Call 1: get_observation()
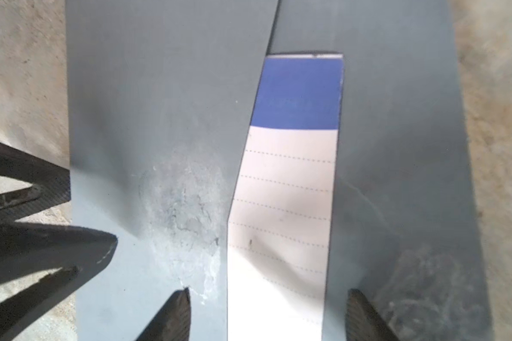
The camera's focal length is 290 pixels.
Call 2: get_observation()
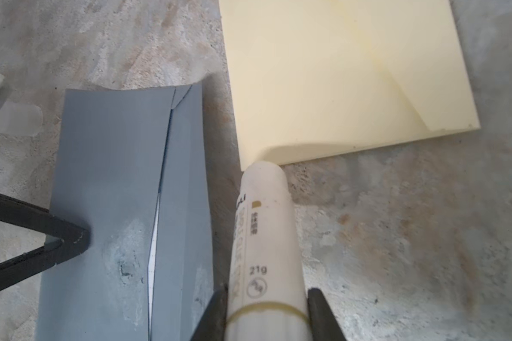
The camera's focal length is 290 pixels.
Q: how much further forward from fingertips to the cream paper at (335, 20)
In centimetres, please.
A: Around 9.1 centimetres
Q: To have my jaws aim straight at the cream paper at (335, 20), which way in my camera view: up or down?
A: Up
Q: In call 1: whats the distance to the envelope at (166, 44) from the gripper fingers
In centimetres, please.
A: Around 9.5 centimetres
